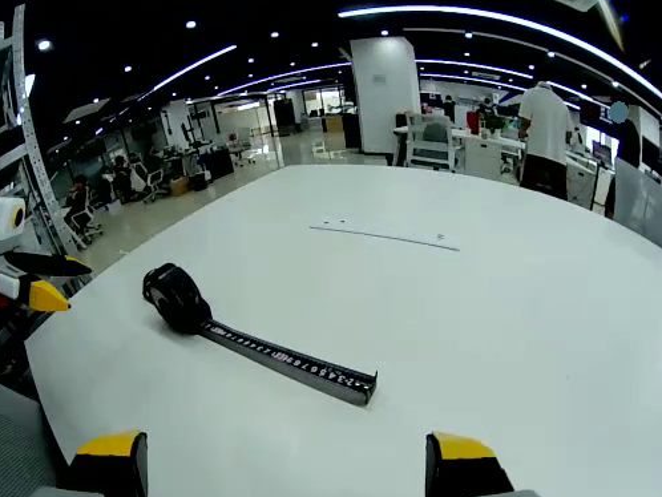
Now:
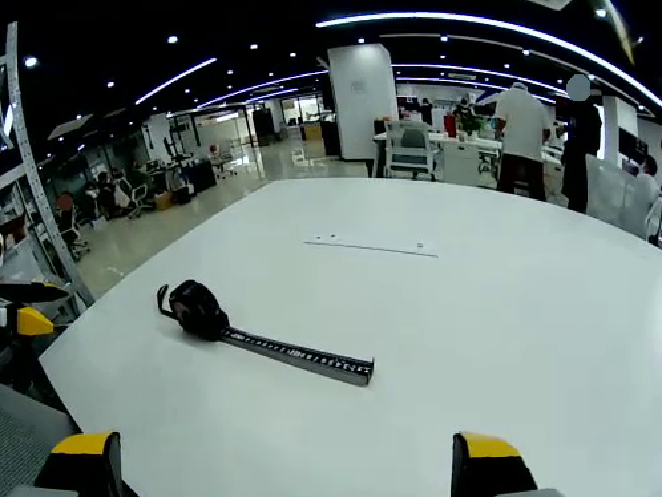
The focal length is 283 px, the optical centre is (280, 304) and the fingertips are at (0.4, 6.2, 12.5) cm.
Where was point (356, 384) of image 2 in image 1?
[354, 403]
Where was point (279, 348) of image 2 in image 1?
[264, 349]
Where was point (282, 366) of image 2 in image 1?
[266, 371]
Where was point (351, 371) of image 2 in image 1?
[348, 386]
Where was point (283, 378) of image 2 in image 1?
[266, 386]
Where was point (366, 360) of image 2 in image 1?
[367, 373]
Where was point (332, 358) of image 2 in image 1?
[325, 366]
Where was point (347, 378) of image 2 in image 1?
[343, 394]
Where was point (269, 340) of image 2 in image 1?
[252, 338]
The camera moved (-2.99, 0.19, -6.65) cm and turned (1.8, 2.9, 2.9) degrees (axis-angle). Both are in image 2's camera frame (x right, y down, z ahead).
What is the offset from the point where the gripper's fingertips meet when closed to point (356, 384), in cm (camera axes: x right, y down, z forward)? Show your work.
In image 1: (354, 403)
Lens distortion: small
Corrected for the turn = (354, 403) rotated by (-1.8, -2.9, -2.9) degrees = (345, 408)
Disparity in y = 408 - 384 = 24 px
Pixels from centre = 408 - 304 = 104 px
Depth = (focal length * move down - pixels from centre * move ahead) / disparity = (283 * 0.19 - 104 * (-6.65)) / 24 = (53.77 - (-691.6)) / 24 = 745.37 / 24 = 31.1 cm
Right of the camera ≈ 8.9 cm
Down from the camera ≈ 9.3 cm
From the fingertips = (right, down, depth) - fingertips = (8.9, 9.3, 31.1) - (0.4, 6.2, 12.5) = (8.5, 3.1, 18.6) cm
Between the fingers? no
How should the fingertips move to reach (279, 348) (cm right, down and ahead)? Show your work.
In image 1: (264, 349)
Lens distortion: small
Corrected for the turn = (264, 349) rotated by (-1.8, -2.9, -2.9) degrees = (252, 359)
Disparity in x = 252 - 279 = -27 px
Pixels from centre = 252 - 280 = -28 px
Depth = (focal length * move right - pixels from centre * move ahead) / disparity = (283 * (-2.99) - (-28) * (-6.65)) / (-27) = (-846.17 - 186.2) / (-27) = -1032.37 / (-27) = 38.2 cm
Right of the camera ≈ 0.0 cm
Down from the camera ≈ 6.0 cm
From the fingertips = (right, down, depth) - fingertips = (0.0, 6.0, 38.2) - (0.4, 6.2, 12.5) = (-0.4, -0.2, 25.7) cm
Between the fingers? no
